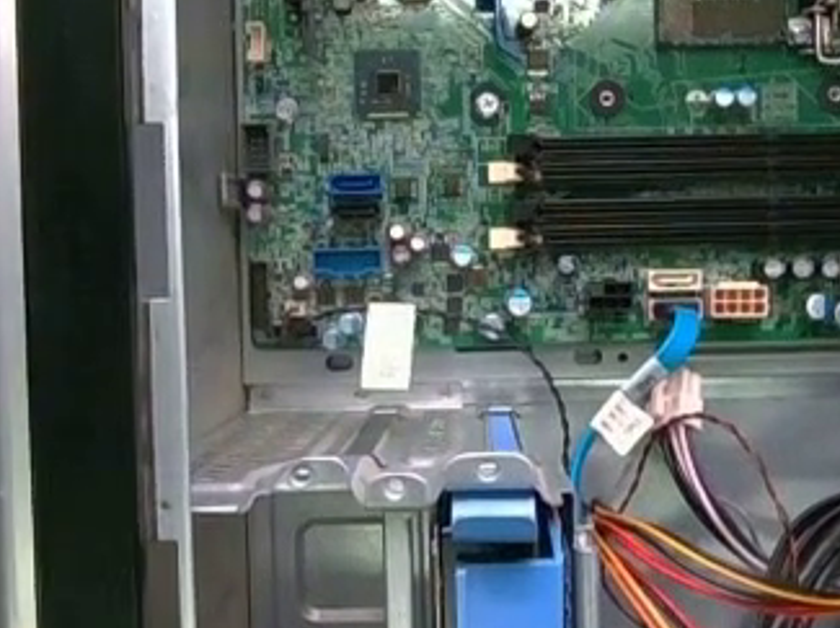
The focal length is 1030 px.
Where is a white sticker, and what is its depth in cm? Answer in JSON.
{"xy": [391, 321], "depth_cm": 28.2}
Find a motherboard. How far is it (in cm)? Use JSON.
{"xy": [603, 1], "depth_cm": 33.5}
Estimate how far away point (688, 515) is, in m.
0.346
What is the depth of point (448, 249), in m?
0.336
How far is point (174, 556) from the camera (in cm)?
18.8
